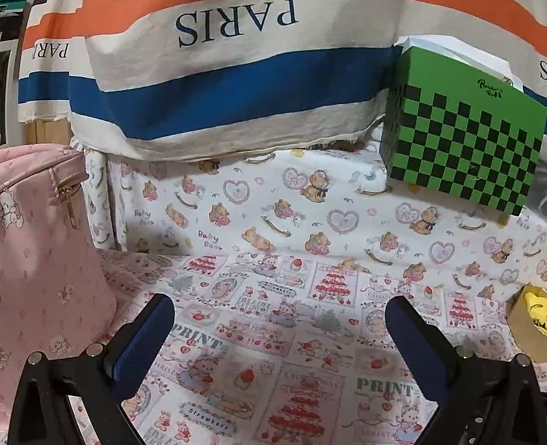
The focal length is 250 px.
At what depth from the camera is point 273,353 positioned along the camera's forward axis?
19.7 cm

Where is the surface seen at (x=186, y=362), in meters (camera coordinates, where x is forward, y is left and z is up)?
(0.179, 0.074, -0.118)

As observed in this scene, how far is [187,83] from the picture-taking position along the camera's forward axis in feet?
0.699

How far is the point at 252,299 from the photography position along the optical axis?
0.848 feet

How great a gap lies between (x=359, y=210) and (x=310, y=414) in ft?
0.687

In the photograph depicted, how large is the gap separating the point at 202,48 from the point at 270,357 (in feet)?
0.952

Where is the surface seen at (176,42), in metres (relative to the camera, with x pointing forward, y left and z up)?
(0.179, 0.092, 0.169)

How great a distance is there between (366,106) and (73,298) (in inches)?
13.79

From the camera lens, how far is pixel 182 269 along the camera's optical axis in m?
0.314

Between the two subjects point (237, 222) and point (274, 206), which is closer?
point (274, 206)

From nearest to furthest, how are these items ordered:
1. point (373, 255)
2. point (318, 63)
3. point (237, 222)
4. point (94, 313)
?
point (94, 313)
point (318, 63)
point (373, 255)
point (237, 222)

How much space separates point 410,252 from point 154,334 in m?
0.281

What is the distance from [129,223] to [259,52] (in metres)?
0.313

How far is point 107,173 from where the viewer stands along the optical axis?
0.358m

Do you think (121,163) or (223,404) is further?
(121,163)

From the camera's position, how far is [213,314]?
0.237m

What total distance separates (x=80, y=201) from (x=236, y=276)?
0.197m

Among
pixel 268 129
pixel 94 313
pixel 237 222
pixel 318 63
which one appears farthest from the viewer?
pixel 237 222

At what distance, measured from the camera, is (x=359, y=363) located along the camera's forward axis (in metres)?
0.187

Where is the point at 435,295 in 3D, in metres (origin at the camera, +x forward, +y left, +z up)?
(0.260, -0.204, -0.092)

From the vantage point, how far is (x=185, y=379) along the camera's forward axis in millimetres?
164

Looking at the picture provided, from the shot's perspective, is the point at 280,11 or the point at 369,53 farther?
the point at 369,53

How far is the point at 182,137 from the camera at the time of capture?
0.250 meters
